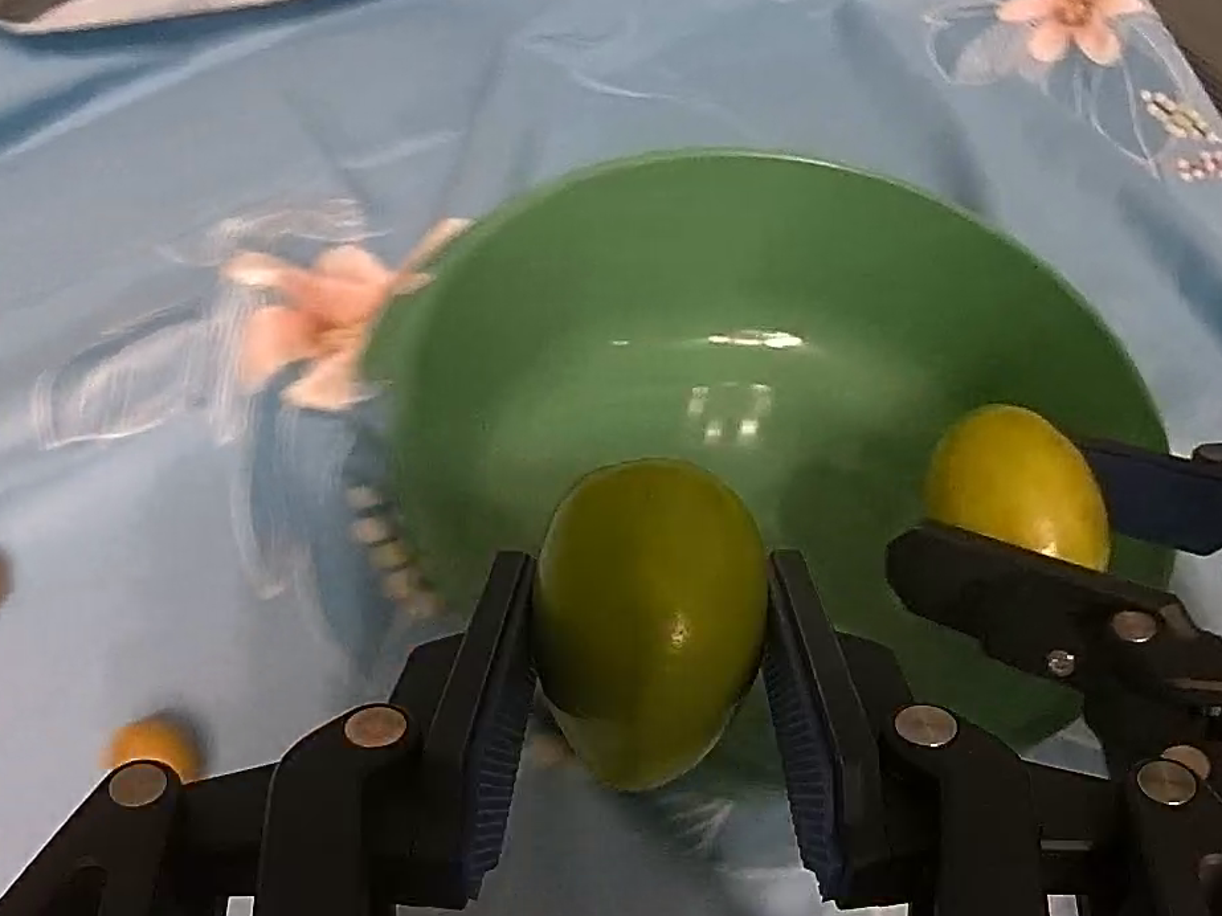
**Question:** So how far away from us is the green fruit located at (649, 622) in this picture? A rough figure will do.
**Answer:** 10 cm

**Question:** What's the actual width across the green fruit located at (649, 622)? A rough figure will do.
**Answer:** 3 cm

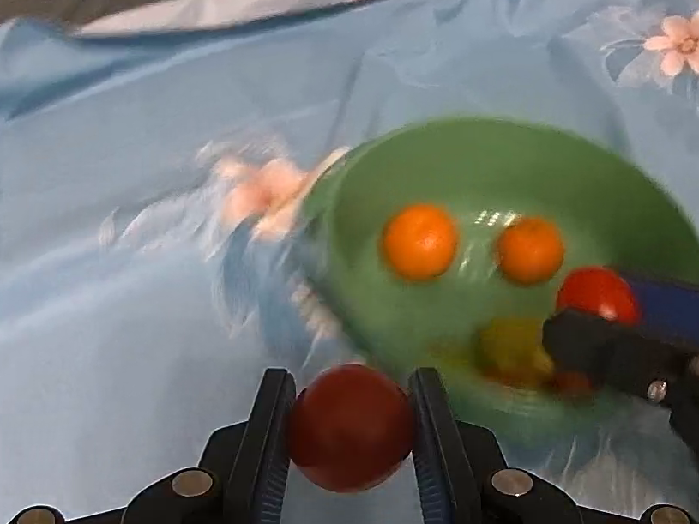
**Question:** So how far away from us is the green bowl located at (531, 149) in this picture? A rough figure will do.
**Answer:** 33 cm

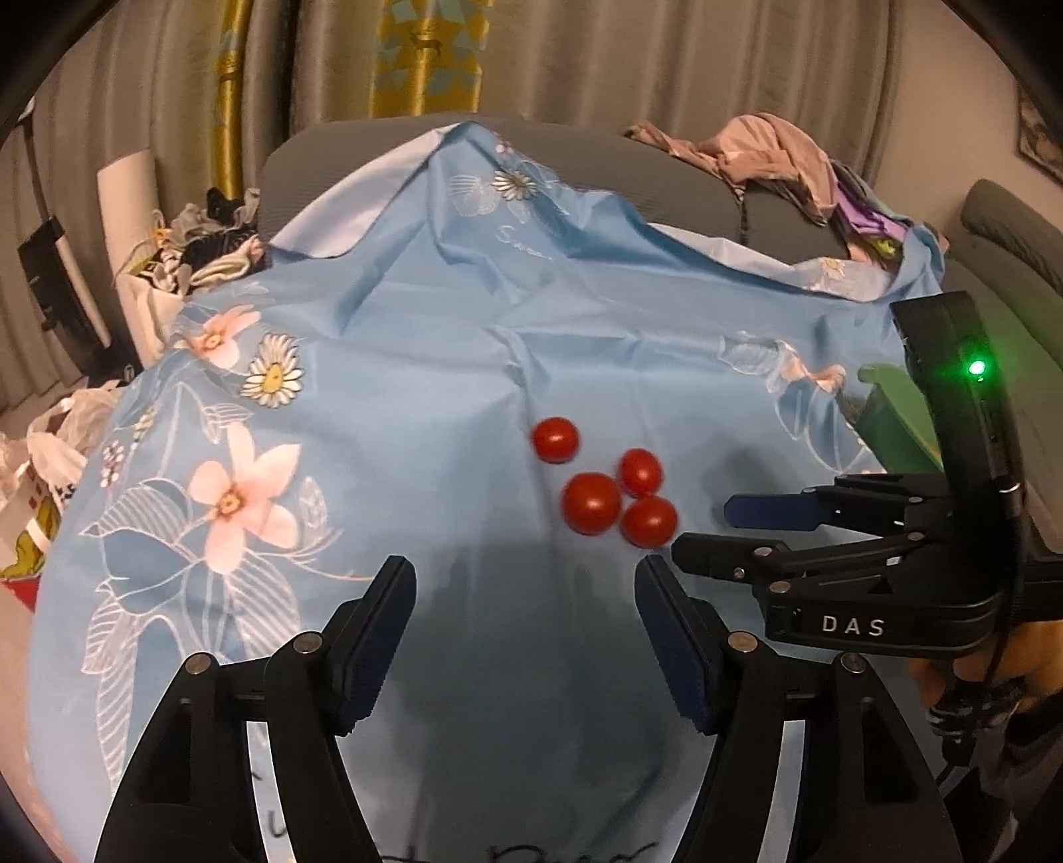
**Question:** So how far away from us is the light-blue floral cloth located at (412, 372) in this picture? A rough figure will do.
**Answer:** 24 cm

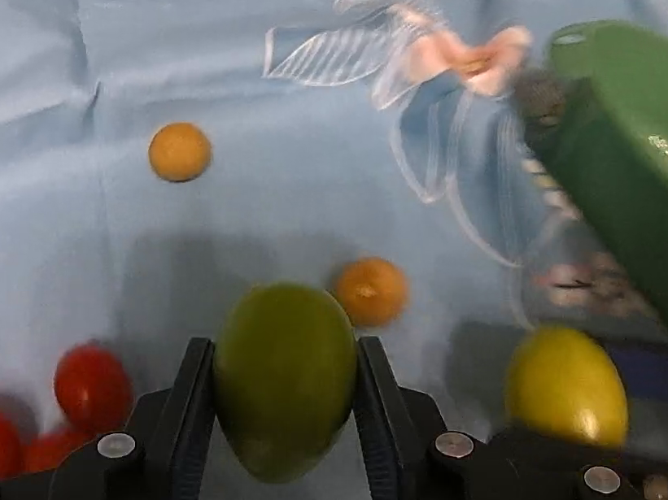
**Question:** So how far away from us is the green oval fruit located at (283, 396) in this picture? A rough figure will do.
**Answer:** 10 cm

